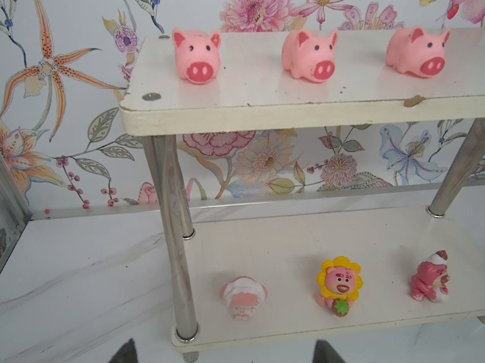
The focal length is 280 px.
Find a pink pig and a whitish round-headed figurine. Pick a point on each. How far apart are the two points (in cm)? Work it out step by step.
Pink pig: at (197, 48), depth ≈ 18.6 cm
Whitish round-headed figurine: at (243, 294), depth ≈ 33.8 cm
Difference in the image plane ≈ 20.3 cm
Depth difference = 33.8 − 18.6 = 15.2 cm
Straight-line distance = √(difference in the image plane² + depth difference²) = √(20.3² + 15.2²) = 25.4 cm
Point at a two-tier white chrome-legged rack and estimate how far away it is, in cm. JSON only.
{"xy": [276, 250], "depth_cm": 45.6}
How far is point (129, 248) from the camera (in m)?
0.540
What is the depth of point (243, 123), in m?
0.178
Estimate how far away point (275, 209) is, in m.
0.649
